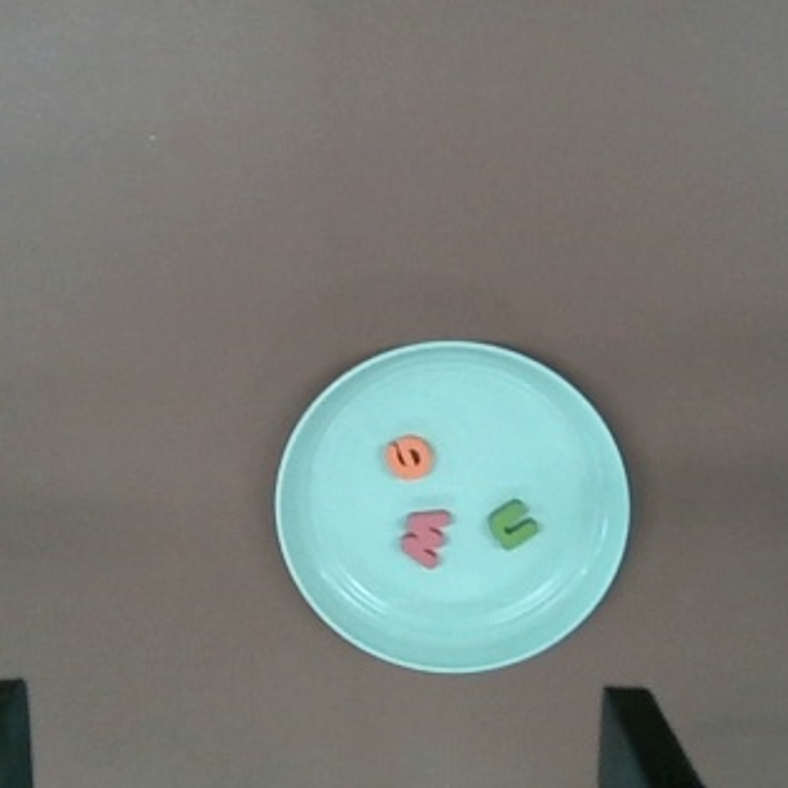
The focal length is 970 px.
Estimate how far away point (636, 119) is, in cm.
51.3
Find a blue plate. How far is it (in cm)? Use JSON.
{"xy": [513, 437], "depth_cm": 55.2}
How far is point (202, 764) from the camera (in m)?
0.621
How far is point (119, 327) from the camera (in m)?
0.560
